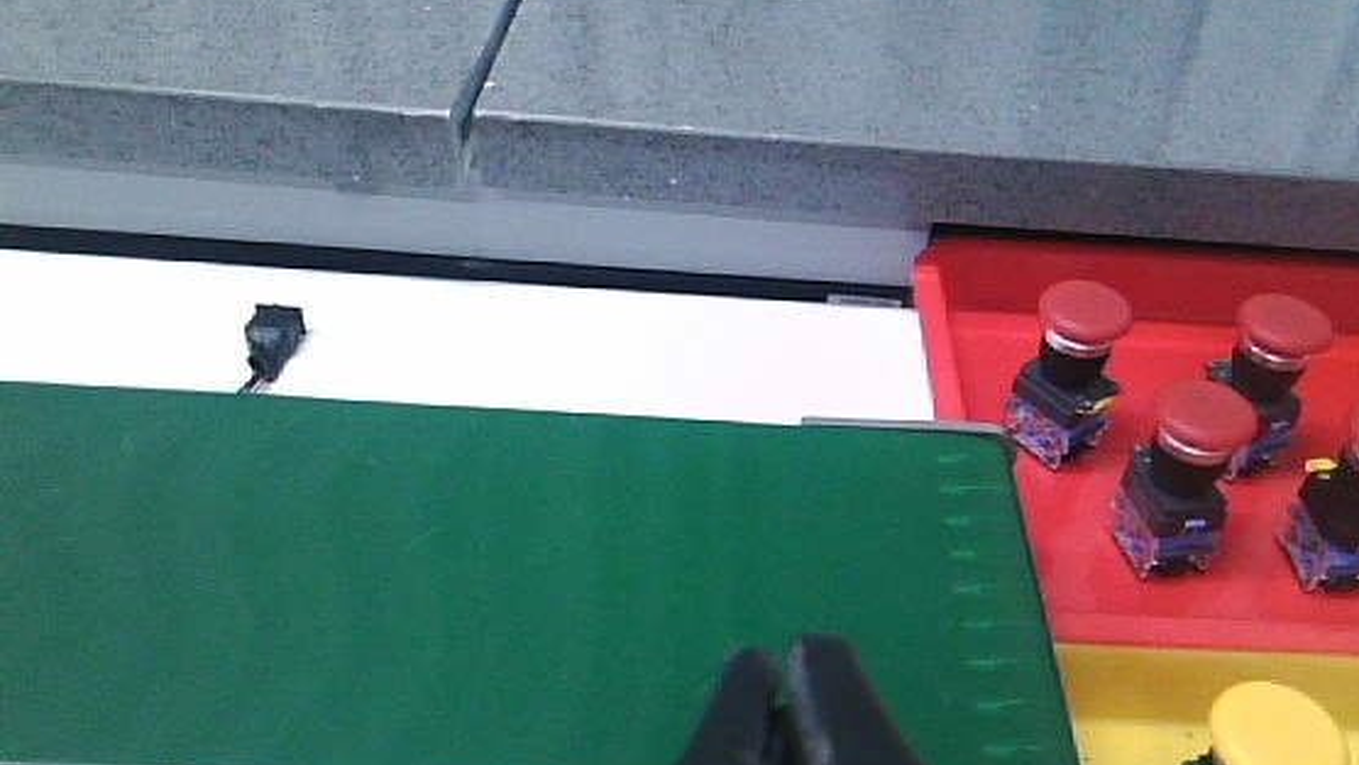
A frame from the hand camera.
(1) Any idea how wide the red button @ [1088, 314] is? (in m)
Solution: roughly 0.036 m
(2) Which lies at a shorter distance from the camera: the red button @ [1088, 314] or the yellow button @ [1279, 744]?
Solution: the yellow button
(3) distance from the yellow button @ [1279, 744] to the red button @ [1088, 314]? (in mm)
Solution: roughly 201 mm
